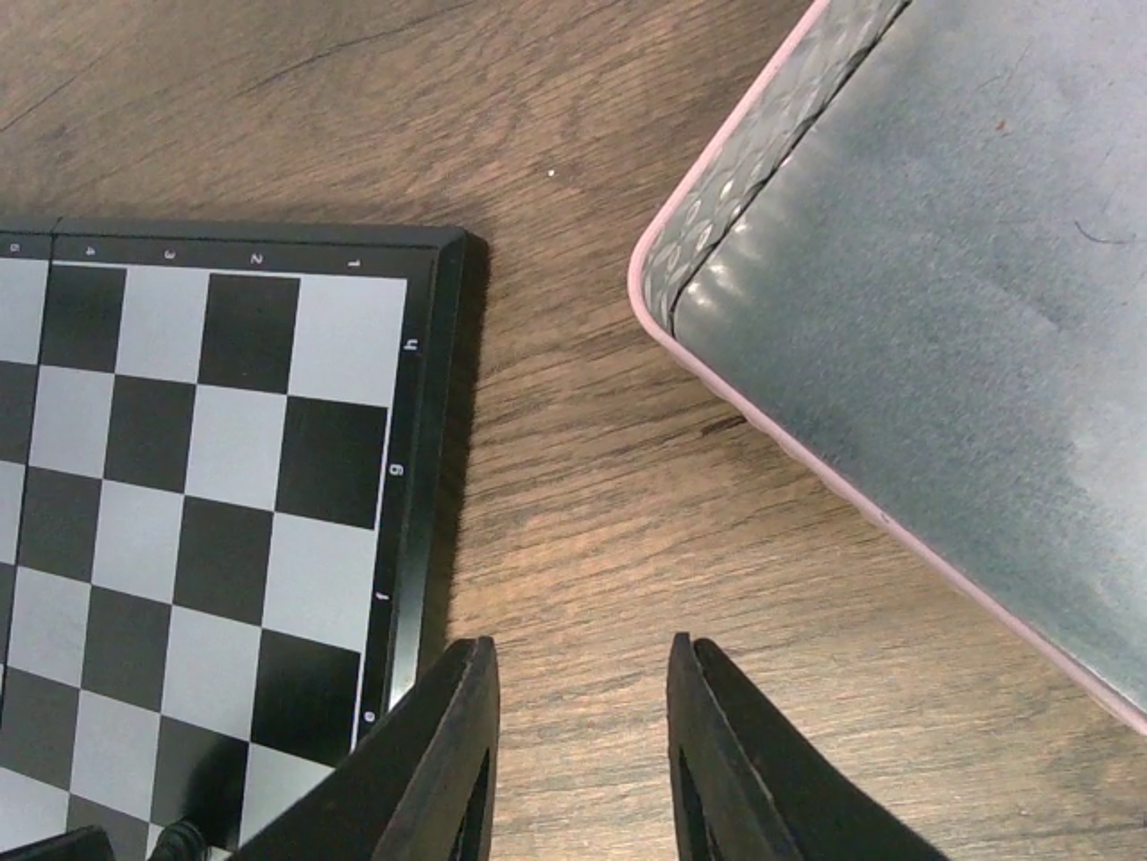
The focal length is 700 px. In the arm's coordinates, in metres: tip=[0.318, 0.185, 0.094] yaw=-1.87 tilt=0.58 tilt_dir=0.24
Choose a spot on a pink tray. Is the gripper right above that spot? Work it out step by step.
Pink tray: at (932, 305)
Going straight down, the gripper lands at: (685, 588)
Error right in the picture ≈ 0.055 m
Error up in the picture ≈ 0.065 m
Picture right, in the arm's axes = (cos(yaw), sin(yaw)) = (cos(-1.87), sin(-1.87)) = (-0.295, -0.956)
Picture up, in the arm's axes = (-sin(yaw), cos(yaw)) = (0.956, -0.295)
Move = error right × picture right + error up × picture up = 0.055 × (-0.295, -0.956) + 0.065 × (0.956, -0.295) = (0.046, -0.072) m
Target = tip + move = (0.318, 0.185) + (0.046, -0.072) = (0.364, 0.113) m
Distance to move = √(0.046² + (-0.072)²) = 0.085 m
Lined up (within 0.02 m)? 0.085 ≥ 0.02, so no
